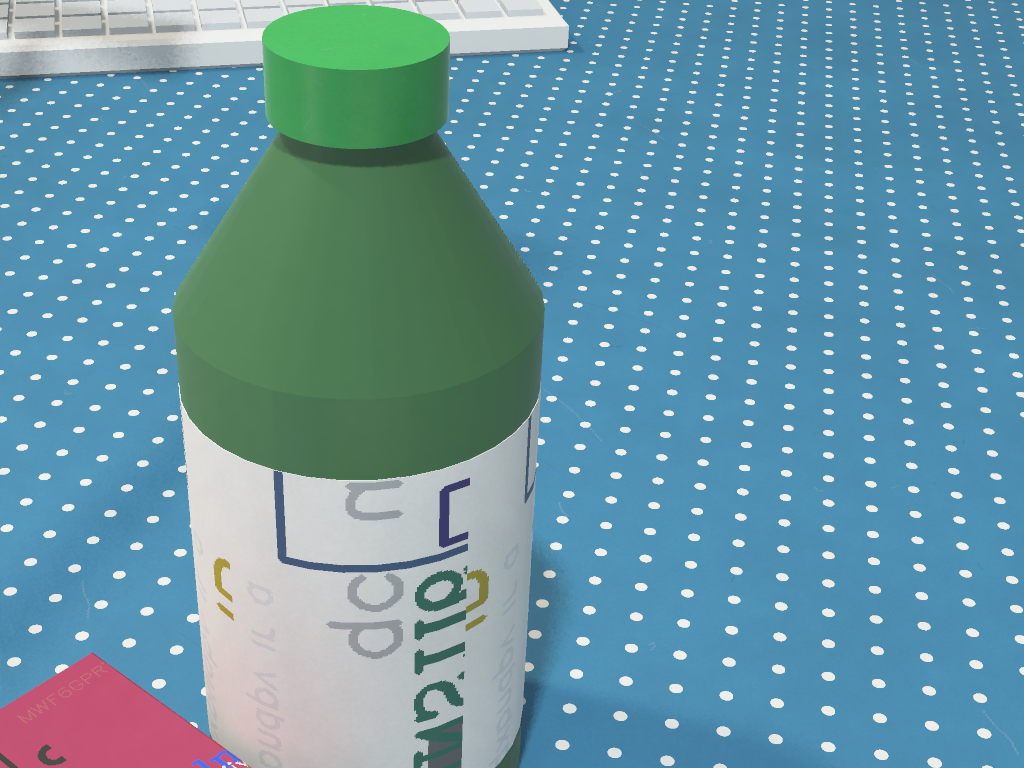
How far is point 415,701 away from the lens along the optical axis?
0.288m

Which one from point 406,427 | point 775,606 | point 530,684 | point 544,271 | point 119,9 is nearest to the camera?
point 406,427

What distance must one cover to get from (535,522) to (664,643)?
0.178ft

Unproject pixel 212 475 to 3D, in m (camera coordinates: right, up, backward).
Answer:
(-0.052, -0.016, -0.271)

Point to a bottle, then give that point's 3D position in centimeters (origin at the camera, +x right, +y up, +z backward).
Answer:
(361, 421), at (-2.4, -0.6, -25.3)

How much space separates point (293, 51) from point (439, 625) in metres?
0.103

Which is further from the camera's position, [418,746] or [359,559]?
[418,746]

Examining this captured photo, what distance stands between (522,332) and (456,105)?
1.285ft

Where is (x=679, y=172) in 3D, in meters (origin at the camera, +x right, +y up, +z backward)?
(0.063, 0.080, -0.596)

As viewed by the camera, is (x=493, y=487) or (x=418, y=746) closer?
(x=493, y=487)

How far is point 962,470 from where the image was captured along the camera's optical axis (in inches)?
17.14

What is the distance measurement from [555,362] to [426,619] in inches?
8.05

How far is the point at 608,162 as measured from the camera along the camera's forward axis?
601 millimetres

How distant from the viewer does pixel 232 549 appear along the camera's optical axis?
0.906 ft

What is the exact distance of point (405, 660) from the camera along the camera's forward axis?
0.282 meters

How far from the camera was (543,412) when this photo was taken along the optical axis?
0.452 meters

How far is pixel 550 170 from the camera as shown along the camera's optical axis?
0.593m

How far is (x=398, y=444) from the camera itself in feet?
0.842
